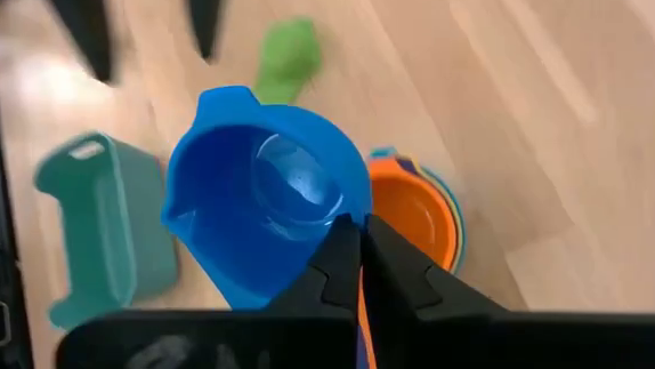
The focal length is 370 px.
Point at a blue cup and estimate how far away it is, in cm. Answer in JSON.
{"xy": [267, 171], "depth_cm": 13.7}
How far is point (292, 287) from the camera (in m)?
0.06
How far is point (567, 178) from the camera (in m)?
0.23
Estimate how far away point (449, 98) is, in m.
0.27
